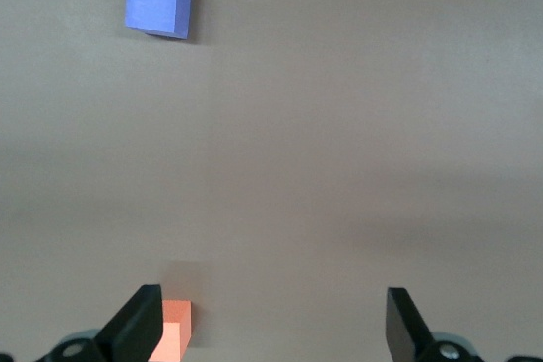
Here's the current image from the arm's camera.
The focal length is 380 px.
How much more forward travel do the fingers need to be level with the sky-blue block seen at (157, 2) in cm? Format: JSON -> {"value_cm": 31.7}
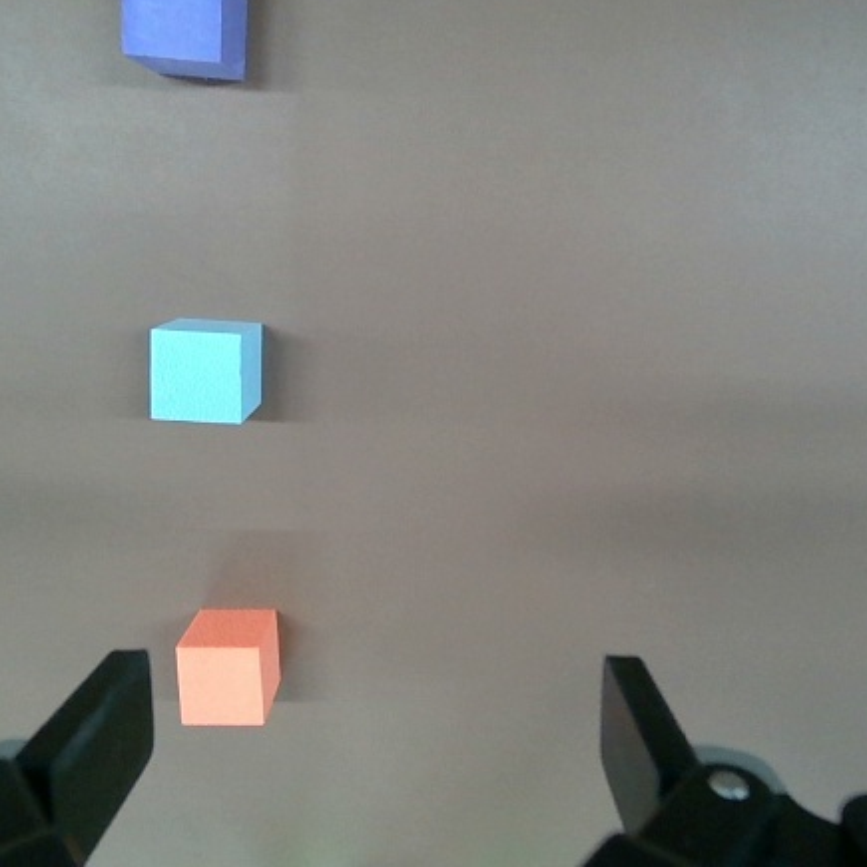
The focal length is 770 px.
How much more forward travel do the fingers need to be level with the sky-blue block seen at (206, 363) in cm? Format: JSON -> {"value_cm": 34.3}
